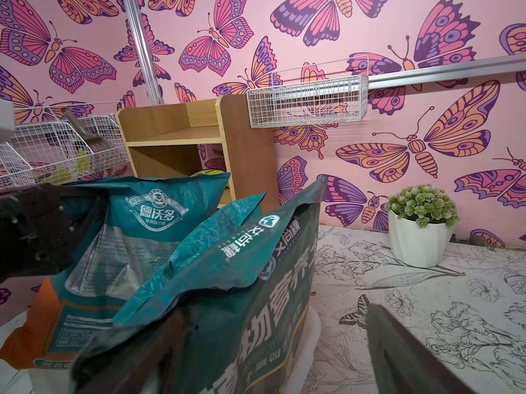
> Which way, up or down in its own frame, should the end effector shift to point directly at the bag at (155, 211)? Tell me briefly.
Move down.
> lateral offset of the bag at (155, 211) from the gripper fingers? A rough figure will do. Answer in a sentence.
The arm's lateral step to align the jaws with the bag at (155, 211) is 15cm left.
